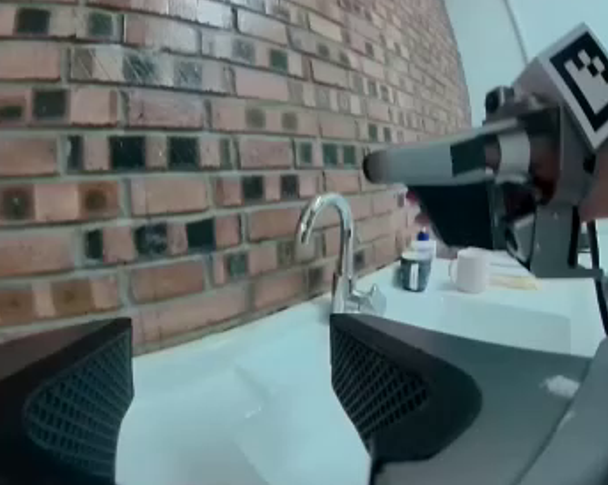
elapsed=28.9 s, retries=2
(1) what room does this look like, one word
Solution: Kitchen
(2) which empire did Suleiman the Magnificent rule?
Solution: The Ottoman Empire
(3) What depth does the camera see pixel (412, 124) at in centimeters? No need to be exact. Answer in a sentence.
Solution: Pixel (412, 124) appears at a camera distance of 81 cm.
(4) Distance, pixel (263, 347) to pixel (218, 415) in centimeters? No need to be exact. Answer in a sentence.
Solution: The distance of pixel (263, 347) from pixel (218, 415) is about 14 cm.
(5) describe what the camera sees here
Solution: Black gripper fingers are over a white sink area with a chrome faucet against a brick wall, with mugs and another gripper-like device holding a cylindrical object on the right.
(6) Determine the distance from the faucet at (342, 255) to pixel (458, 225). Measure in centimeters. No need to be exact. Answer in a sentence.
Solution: The distance of the faucet at (342, 255) from pixel (458, 225) is about 31 cm.
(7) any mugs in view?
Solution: Yes, near the back.
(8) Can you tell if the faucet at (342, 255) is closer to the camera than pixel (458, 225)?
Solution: nope
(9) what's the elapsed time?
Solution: The elapsed time is 28.9 s.
